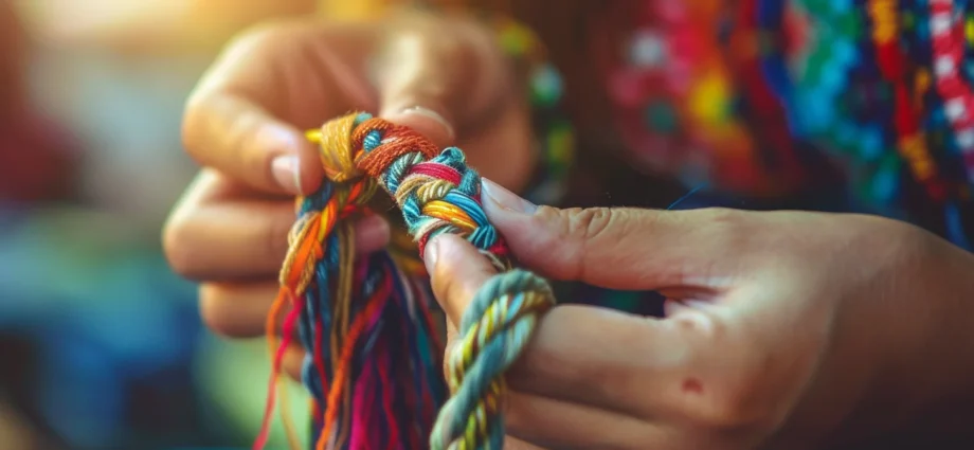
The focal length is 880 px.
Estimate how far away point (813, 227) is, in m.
0.220
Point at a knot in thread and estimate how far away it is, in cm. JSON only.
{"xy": [424, 183], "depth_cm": 22.0}
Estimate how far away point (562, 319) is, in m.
0.190
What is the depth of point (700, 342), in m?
0.192
